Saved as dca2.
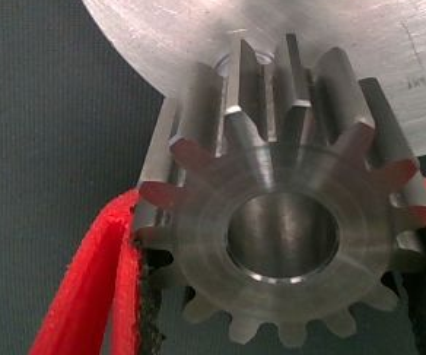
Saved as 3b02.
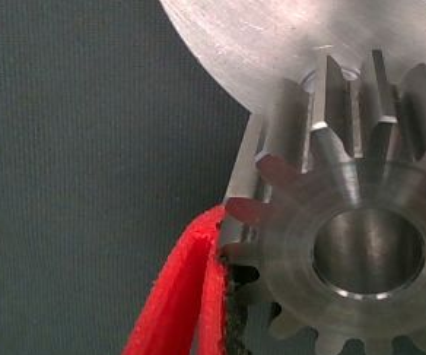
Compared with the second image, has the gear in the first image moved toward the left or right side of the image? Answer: Left.
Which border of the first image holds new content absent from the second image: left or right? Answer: Right.
